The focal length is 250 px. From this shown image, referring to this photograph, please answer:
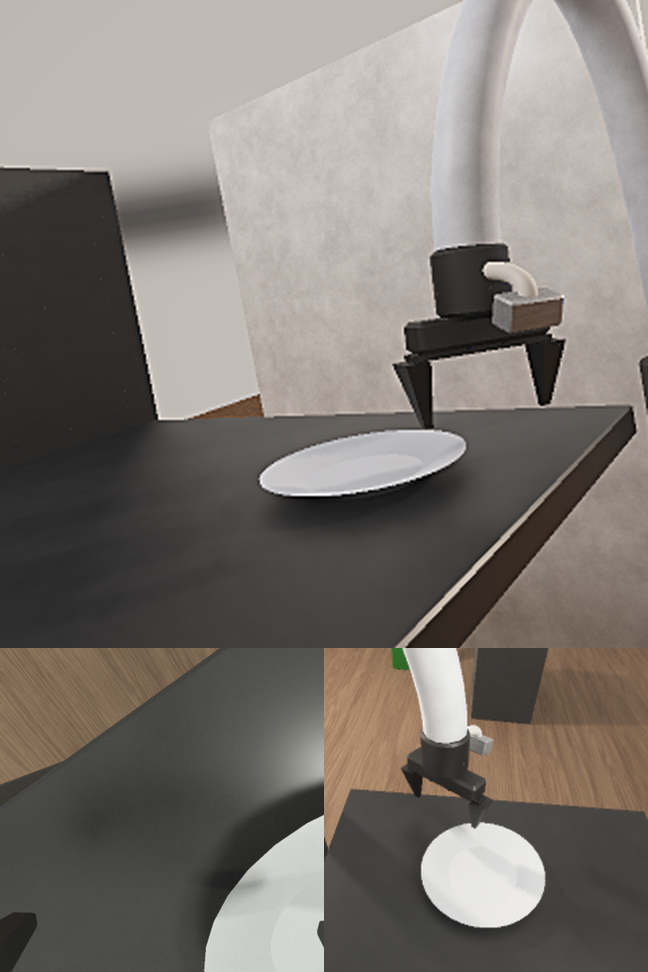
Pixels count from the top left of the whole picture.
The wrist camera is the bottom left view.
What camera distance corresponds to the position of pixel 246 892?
0.111m

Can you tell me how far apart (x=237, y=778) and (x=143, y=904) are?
8.0 centimetres

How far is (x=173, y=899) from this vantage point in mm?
132

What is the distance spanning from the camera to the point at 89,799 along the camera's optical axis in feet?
0.377

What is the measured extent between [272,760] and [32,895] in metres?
0.133

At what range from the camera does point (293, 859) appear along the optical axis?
0.107 meters

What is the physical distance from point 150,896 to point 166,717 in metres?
0.087

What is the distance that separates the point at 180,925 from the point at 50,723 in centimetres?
85.1

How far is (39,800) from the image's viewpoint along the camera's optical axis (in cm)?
11.6

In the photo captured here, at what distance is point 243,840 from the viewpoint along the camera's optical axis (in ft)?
0.392

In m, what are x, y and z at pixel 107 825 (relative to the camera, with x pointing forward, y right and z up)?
(0.119, -0.025, -0.007)

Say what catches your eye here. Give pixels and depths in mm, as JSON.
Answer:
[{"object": "plate", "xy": [312, 890], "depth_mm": 123}]

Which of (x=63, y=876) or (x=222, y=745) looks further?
(x=63, y=876)

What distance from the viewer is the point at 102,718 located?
82.0 cm

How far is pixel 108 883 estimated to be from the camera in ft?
0.424

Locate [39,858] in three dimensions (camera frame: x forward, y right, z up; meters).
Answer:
(0.125, -0.058, -0.023)
